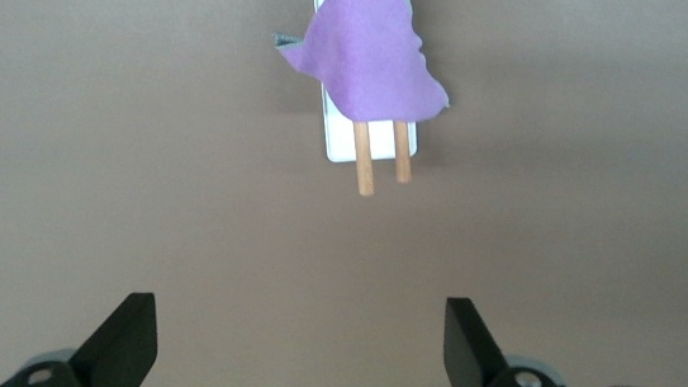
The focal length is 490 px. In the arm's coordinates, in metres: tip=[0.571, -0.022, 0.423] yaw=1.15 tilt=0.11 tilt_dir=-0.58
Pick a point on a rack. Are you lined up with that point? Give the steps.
Rack: at (364, 161)
Going straight down, the gripper lands at: (330, 122)
Error right in the image ≈ 0.034 m
Error up in the image ≈ -0.019 m
Image right, in the arm's axes = (cos(yaw), sin(yaw)) = (cos(1.15), sin(1.15)) = (0.408, 0.913)
Image up, in the arm's axes = (-sin(yaw), cos(yaw)) = (-0.913, 0.408)
Move = error right × image right + error up × image up = 0.034 × (0.408, 0.913) + (-0.019) × (-0.913, 0.408) = (0.031, 0.023) m
Target = tip + move = (0.571, -0.022) + (0.031, 0.023) = (0.602, 0.001) m
Distance to move = √(0.031² + 0.023²) = 0.039 m
Lined up (within 0.02 m)? 0.039 ≥ 0.02, so no
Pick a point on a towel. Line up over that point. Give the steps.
Towel: at (369, 64)
Going straight down, the gripper lands at: (330, 122)
Error right in the image ≈ 0.038 m
Error up in the image ≈ 0.073 m
Image right, in the arm's axes = (cos(yaw), sin(yaw)) = (cos(1.15), sin(1.15)) = (0.408, 0.913)
Image up, in the arm's axes = (-sin(yaw), cos(yaw)) = (-0.913, 0.408)
Move = error right × image right + error up × image up = 0.038 × (0.408, 0.913) + 0.073 × (-0.913, 0.408) = (-0.051, 0.064) m
Target = tip + move = (0.571, -0.022) + (-0.051, 0.064) = (0.520, 0.042) m
Distance to move = √((-0.051)² + 0.064²) = 0.082 m
Lined up to begin with (within 0.02 m)? 0.082 ≥ 0.02, so no
